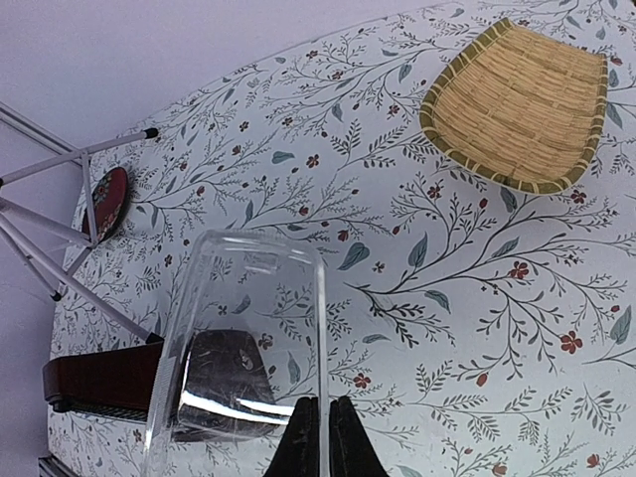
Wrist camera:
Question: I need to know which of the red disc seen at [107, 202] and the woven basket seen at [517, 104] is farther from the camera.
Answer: the red disc

